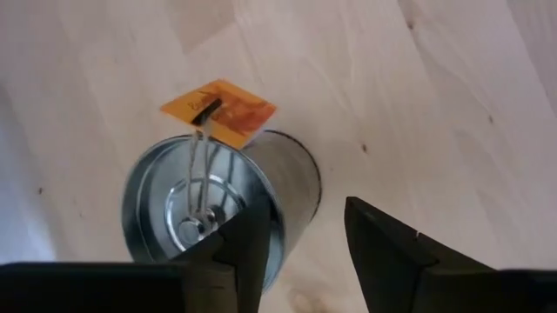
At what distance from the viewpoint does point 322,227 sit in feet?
0.629

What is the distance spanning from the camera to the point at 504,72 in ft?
0.501

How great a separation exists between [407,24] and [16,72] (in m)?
0.333

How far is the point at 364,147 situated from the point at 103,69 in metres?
0.215

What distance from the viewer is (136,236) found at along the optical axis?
0.437 feet

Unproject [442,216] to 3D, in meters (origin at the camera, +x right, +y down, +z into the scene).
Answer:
(0.098, 0.034, 0.170)

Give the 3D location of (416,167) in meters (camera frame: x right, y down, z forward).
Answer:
(0.082, 0.005, 0.171)

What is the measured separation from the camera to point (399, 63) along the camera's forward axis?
6.57 inches

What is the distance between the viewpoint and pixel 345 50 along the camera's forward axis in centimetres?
17.5

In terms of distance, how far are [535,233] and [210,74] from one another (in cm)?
22.5

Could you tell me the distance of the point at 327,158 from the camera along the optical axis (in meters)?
0.185

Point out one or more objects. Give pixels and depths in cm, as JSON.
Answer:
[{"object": "silvery tin candle stick holder", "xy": [209, 200], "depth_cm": 11.9}, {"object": "orange tag", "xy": [219, 111], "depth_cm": 11.9}]

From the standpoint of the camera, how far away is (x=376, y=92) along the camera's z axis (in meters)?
0.172

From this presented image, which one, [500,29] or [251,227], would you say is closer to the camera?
[251,227]

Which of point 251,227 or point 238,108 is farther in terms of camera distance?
point 238,108

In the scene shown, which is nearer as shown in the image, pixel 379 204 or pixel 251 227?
pixel 251 227

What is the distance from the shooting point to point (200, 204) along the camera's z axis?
0.388ft
